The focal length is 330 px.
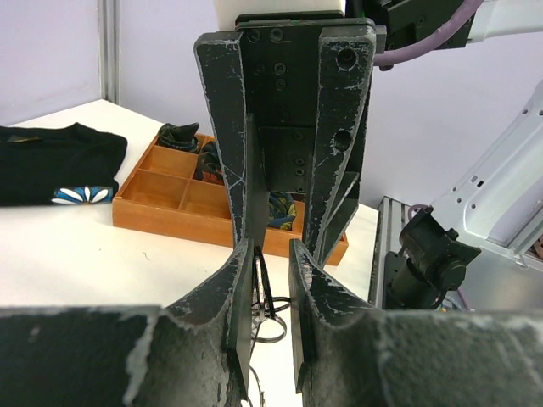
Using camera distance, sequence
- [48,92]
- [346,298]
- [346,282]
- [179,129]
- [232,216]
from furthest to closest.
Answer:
1. [48,92]
2. [179,129]
3. [346,282]
4. [232,216]
5. [346,298]

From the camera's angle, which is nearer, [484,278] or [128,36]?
[484,278]

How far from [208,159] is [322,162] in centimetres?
44.5

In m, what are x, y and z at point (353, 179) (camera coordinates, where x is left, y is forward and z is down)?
(-0.042, 0.180, -0.013)

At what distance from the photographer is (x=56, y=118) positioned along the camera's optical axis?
66.7 cm

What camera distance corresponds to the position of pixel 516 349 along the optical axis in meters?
0.031

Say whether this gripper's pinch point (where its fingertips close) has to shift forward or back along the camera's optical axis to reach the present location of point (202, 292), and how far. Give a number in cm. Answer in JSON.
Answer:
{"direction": "back", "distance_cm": 6.2}

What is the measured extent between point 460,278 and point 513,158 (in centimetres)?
15.5

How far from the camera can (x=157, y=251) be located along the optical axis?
17.96 inches

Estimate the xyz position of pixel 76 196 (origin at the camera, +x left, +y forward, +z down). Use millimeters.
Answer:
(289, 475, -10)

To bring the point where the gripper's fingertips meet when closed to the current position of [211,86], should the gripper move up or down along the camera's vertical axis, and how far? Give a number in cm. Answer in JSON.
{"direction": "up", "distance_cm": 7.1}

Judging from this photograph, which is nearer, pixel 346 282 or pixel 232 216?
pixel 232 216

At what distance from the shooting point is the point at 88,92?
77.7 centimetres

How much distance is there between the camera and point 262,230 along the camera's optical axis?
0.611 feet

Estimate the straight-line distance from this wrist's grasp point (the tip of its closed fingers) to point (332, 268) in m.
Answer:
0.392

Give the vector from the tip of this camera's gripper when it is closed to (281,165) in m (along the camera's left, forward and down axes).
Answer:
(-0.005, 0.034, -0.040)

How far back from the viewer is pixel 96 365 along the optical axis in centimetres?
3.0

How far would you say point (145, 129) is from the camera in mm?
728

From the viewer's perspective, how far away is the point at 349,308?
0.074 m

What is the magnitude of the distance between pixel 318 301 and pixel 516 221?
2.578 ft

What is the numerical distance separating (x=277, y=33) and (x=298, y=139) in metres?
0.051

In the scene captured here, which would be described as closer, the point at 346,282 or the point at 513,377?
the point at 513,377

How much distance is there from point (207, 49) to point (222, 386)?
0.412 ft

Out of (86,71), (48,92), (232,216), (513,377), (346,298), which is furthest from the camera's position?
(86,71)

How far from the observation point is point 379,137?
0.694 m

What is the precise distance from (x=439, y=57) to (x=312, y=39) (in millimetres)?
568

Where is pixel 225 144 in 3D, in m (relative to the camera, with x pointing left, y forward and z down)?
(0.024, 0.153, -0.027)
